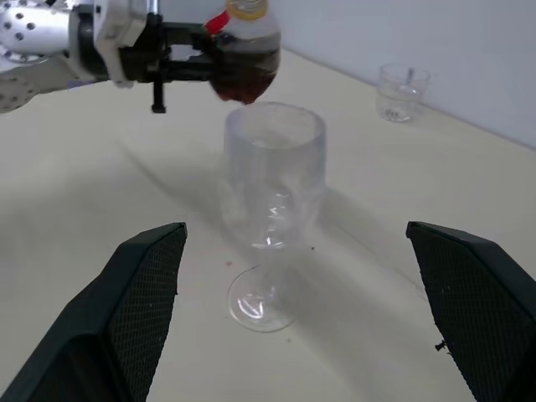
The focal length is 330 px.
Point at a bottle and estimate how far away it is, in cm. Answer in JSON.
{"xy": [244, 33], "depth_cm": 26.3}
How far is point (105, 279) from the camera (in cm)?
6.6
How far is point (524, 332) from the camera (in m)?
0.059
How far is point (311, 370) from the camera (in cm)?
25.7
